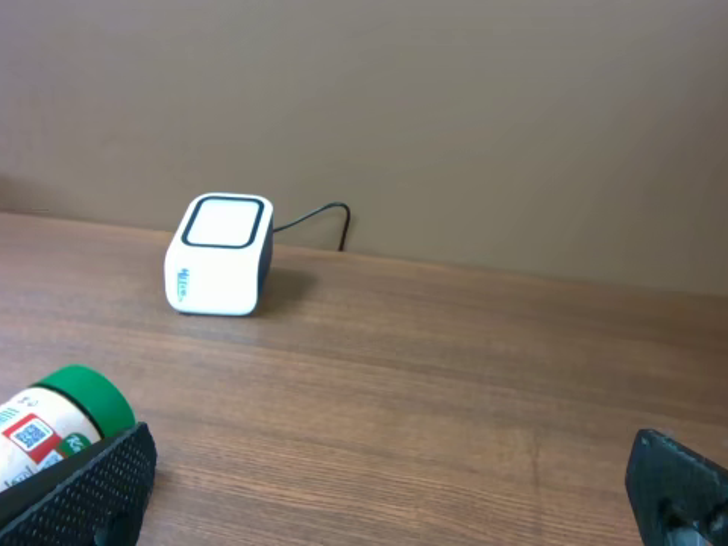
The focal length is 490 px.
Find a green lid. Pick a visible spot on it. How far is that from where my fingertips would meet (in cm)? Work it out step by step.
Where the fingertips would meet: at (389, 452), depth ≈ 9.5 cm
Green lid: at (78, 381), depth ≈ 28.7 cm
Forward = object depth - fingertip depth = 28.7 - 9.5 = 19.2 cm
Right of the fingertips ≈ -18.3 cm
Down from the fingertips ≈ 3.0 cm
Straight-line distance = √(forward² + right² + down²) = √(19.2² + (-18.3)² + 3.0²) = 26.7 cm
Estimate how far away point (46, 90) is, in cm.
60.5
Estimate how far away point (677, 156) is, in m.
0.544
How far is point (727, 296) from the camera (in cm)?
61.0
